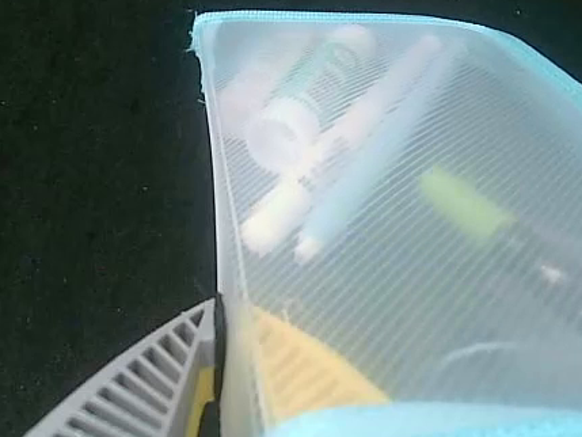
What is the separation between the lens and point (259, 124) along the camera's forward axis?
0.23m

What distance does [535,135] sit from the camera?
243mm

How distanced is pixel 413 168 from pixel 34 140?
14.5 centimetres

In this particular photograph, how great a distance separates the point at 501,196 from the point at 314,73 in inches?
3.38

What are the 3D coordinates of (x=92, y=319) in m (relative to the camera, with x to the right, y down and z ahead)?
(-0.075, 0.038, 0.231)

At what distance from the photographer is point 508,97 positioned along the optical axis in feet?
0.82

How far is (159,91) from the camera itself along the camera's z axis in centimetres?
24.4

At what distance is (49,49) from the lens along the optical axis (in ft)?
0.80

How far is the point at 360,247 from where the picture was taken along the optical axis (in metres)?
0.22

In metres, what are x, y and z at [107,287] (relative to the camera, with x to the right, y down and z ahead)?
(-0.069, 0.026, 0.233)

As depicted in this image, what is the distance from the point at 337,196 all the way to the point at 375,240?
2.2cm

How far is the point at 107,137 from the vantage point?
0.787ft

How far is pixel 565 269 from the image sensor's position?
0.22 meters

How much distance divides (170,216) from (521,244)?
13.2cm

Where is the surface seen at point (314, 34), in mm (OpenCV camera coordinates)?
(9, -74, 249)

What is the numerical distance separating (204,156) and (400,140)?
77 mm

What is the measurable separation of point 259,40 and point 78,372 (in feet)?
0.48

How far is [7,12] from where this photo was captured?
0.24 m
